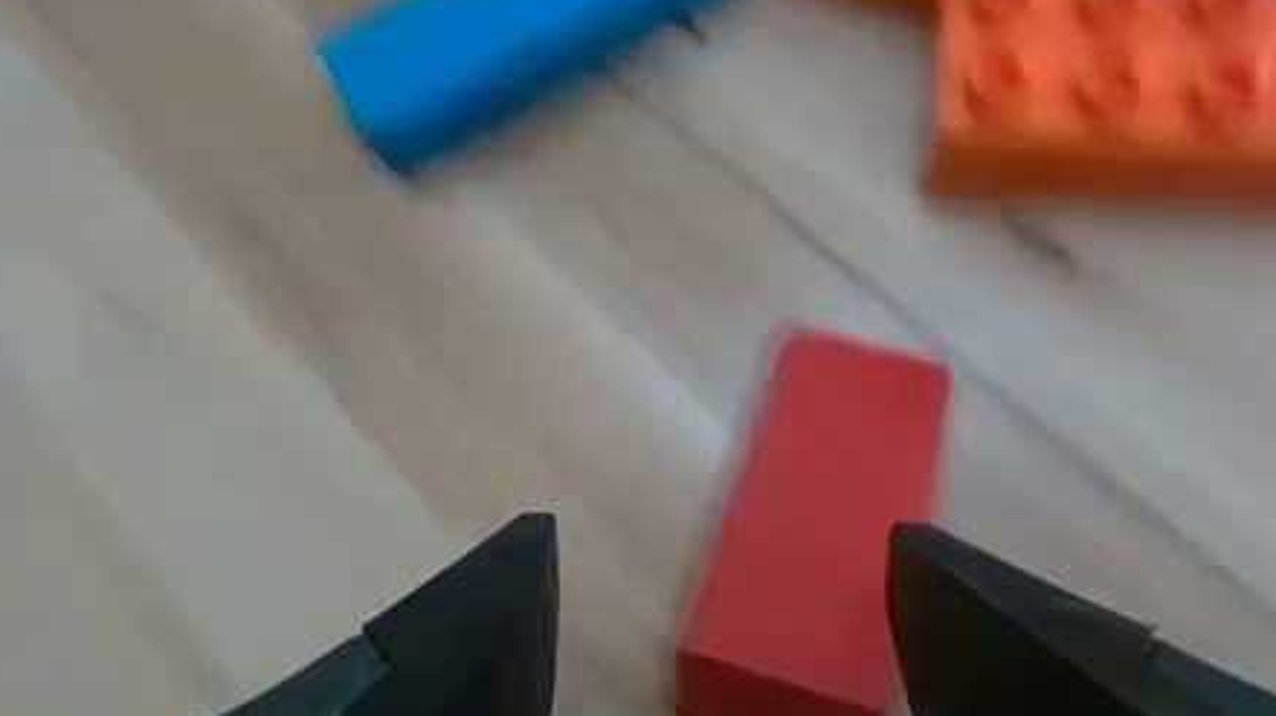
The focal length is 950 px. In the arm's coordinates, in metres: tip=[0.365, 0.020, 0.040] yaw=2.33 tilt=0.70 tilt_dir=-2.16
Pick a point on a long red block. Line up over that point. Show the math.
Long red block: at (787, 671)
Going straight down, the gripper lands at: (743, 578)
Offset right in the picture ≈ 0.005 m
Offset up in the picture ≈ -0.012 m
Picture right, in the arm's axes = (cos(yaw), sin(yaw)) = (cos(2.33), sin(2.33)) = (-0.688, 0.725)
Picture up, in the arm's axes = (-sin(yaw), cos(yaw)) = (-0.725, -0.688)
Move = offset right · picture right + offset up · picture up = 0.005 · (-0.688, 0.725) + (-0.012) · (-0.725, -0.688) = (0.005, 0.012) m
Target = tip + move = (0.365, 0.020) + (0.005, 0.012) = (0.370, 0.032) m
Distance to move = √(0.005² + 0.012²) = 0.013 m
Lined up already (within 0.02 m)? 0.013 < 0.02, so yes
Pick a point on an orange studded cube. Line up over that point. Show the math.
Orange studded cube: at (1146, 82)
Going straight down, the gripper lands at: (743, 578)
Offset right in the picture ≈ 0.064 m
Offset up in the picture ≈ 0.075 m
Picture right, in the arm's axes = (cos(yaw), sin(yaw)) = (cos(2.33), sin(2.33)) = (-0.688, 0.725)
Picture up, in the arm's axes = (-sin(yaw), cos(yaw)) = (-0.725, -0.688)
Move = offset right · picture right + offset up · picture up = 0.064 · (-0.688, 0.725) + 0.075 · (-0.725, -0.688) = (-0.098, -0.005) m
Target = tip + move = (0.365, 0.020) + (-0.098, -0.005) = (0.267, 0.015) m
Distance to move = √((-0.098)² + (-0.005)²) = 0.098 m
Lined up already (within 0.02 m)? 0.098 ≥ 0.02, so no
